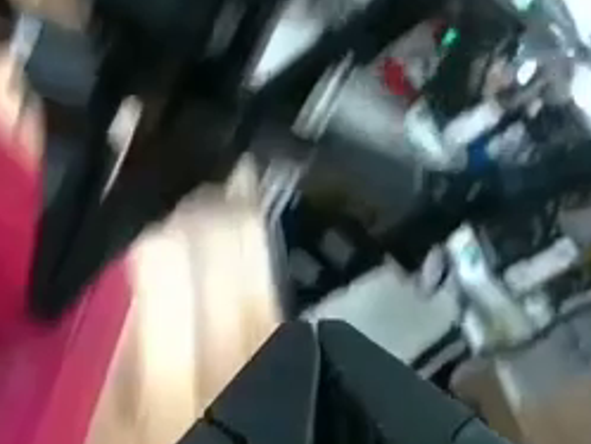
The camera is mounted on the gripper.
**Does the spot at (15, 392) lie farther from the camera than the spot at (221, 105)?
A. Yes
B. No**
A.

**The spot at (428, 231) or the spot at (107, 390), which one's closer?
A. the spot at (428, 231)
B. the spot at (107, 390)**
B.

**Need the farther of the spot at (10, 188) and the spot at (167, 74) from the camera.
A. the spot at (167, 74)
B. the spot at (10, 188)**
B.

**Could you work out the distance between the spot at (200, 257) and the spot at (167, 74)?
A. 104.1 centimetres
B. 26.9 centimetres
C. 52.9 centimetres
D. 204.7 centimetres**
B.

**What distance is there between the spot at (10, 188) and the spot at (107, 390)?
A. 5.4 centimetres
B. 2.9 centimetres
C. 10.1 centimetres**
C.

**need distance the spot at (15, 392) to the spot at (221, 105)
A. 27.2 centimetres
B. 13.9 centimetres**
B.

